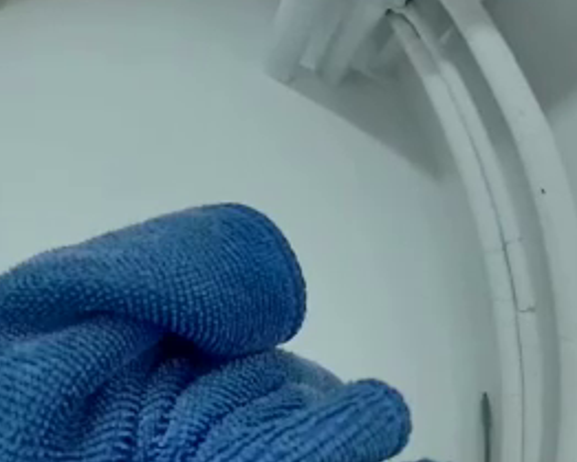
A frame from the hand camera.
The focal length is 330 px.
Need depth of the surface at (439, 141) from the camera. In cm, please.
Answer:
128.9 cm
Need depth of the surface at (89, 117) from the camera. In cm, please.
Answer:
95.1 cm
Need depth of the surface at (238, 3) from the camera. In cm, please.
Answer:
133.7 cm
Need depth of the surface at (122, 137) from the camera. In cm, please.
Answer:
96.5 cm
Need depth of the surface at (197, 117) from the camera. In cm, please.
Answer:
107.4 cm
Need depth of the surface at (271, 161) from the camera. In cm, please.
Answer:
110.8 cm
